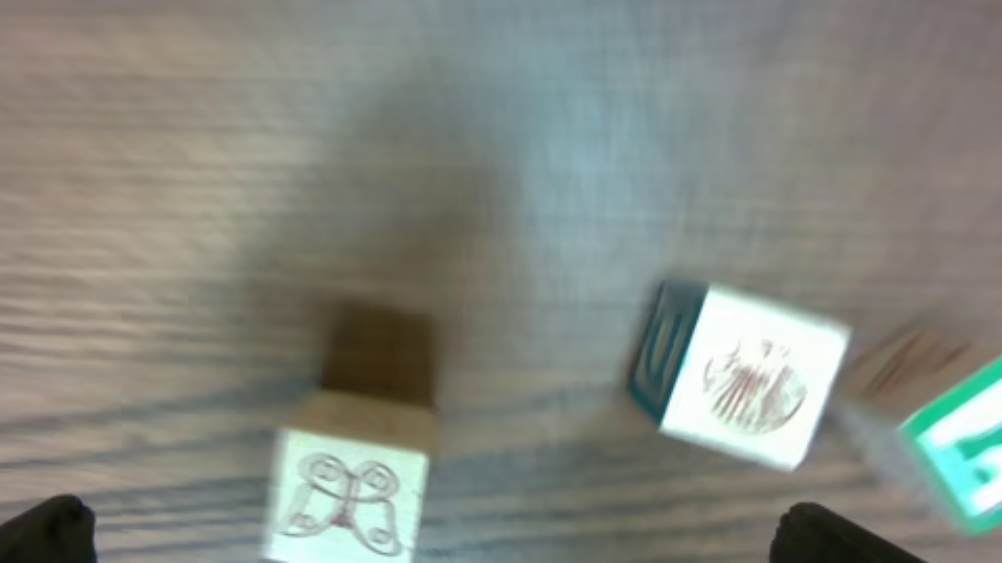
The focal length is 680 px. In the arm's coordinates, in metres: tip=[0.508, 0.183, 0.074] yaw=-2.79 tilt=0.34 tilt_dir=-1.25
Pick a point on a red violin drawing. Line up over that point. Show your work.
Red violin drawing: at (342, 499)
Spot straight below the gripper: (447, 400)
Error right in the image ≈ -0.022 m
Error up in the image ≈ -0.013 m
Image right, in the arm's axes = (cos(yaw), sin(yaw)) = (cos(-2.79), sin(-2.79)) = (-0.939, -0.344)
Image up, in the arm's axes = (-sin(yaw), cos(yaw)) = (0.344, -0.939)
Move = error right × image right + error up × image up = -0.022 × (-0.939, -0.344) + (-0.013) × (0.344, -0.939) = (0.016, 0.020) m
Target = tip + move = (0.508, 0.183) + (0.016, 0.020) = (0.524, 0.203) m
Length of the move = √(0.016² + 0.020²) = 0.026 m
Lined up to begin with (within 0.02 m)? 0.026 ≥ 0.02, so no
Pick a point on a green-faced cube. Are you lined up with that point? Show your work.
Green-faced cube: at (965, 417)
Spot straight below the gripper: (447, 400)
Error right in the image ≈ 0.105 m
Error up in the image ≈ 0.005 m, ignoring height (the point only appears below the landing spot because of the viewpoint)
Image right, in the arm's axes = (cos(yaw), sin(yaw)) = (cos(-2.79), sin(-2.79)) = (-0.939, -0.344)
Image up, in the arm's axes = (-sin(yaw), cos(yaw)) = (0.344, -0.939)
Move = error right × image right + error up × image up = 0.105 × (-0.939, -0.344) + 0.005 × (0.344, -0.939) = (-0.097, -0.041) m
Target = tip + move = (0.508, 0.183) + (-0.097, -0.041) = (0.411, 0.142) m
Length of the move = √((-0.097)² + (-0.041)²) = 0.105 m
Lined up (within 0.02 m)? 0.105 ≥ 0.02, so no
